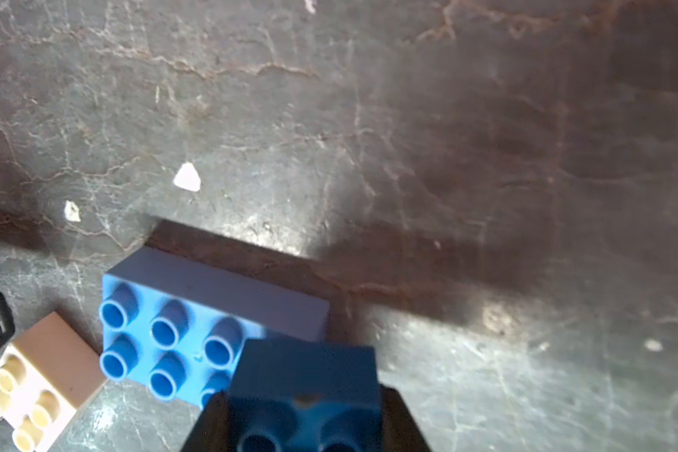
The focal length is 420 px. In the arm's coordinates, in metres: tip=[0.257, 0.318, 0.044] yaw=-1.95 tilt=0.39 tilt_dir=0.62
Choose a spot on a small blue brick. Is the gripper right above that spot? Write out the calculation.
Small blue brick: at (304, 437)
Spot straight below the gripper: (295, 420)
Error right in the picture ≈ 0.004 m
Error up in the picture ≈ 0.004 m
Picture right, in the arm's axes = (cos(yaw), sin(yaw)) = (cos(-1.95), sin(-1.95)) = (-0.370, -0.929)
Picture up, in the arm's axes = (-sin(yaw), cos(yaw)) = (0.929, -0.370)
Move = error right × picture right + error up × picture up = 0.004 × (-0.370, -0.929) + 0.004 × (0.929, -0.370) = (0.002, -0.005) m
Goal = tip + move = (0.257, 0.318) + (0.002, -0.005) = (0.259, 0.313) m
Length of the move = √(0.002² + (-0.005)²) = 0.005 m
Lined up (within 0.02 m)? 0.005 < 0.02, so yes
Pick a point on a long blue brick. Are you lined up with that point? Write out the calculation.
Long blue brick: at (193, 318)
Spot straight below the gripper: (295, 420)
Error right in the picture ≈ -0.035 m
Error up in the picture ≈ 0.009 m
Picture right, in the arm's axes = (cos(yaw), sin(yaw)) = (cos(-1.95), sin(-1.95)) = (-0.370, -0.929)
Picture up, in the arm's axes = (-sin(yaw), cos(yaw)) = (0.929, -0.370)
Move = error right × picture right + error up × picture up = -0.035 × (-0.370, -0.929) + 0.009 × (0.929, -0.370) = (0.021, 0.029) m
Goal = tip + move = (0.257, 0.318) + (0.021, 0.029) = (0.278, 0.347) m
Length of the move = √(0.021² + 0.029²) = 0.036 m
Lined up (within 0.02 m)? 0.036 ≥ 0.02, so no
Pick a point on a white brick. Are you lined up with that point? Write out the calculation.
White brick: at (37, 384)
Spot straight below the gripper: (295, 420)
Error right in the picture ≈ -0.096 m
Error up in the picture ≈ -0.026 m, after correcting for the viewing angle (in raw pixels, the point is above the landing spot)
Picture right, in the arm's axes = (cos(yaw), sin(yaw)) = (cos(-1.95), sin(-1.95)) = (-0.370, -0.929)
Picture up, in the arm's axes = (-sin(yaw), cos(yaw)) = (0.929, -0.370)
Move = error right × picture right + error up × picture up = -0.096 × (-0.370, -0.929) + (-0.026) × (0.929, -0.370) = (0.011, 0.099) m
Goal = tip + move = (0.257, 0.318) + (0.011, 0.099) = (0.268, 0.417) m
Length of the move = √(0.011² + 0.099²) = 0.100 m
Lined up (within 0.02 m)? 0.100 ≥ 0.02, so no
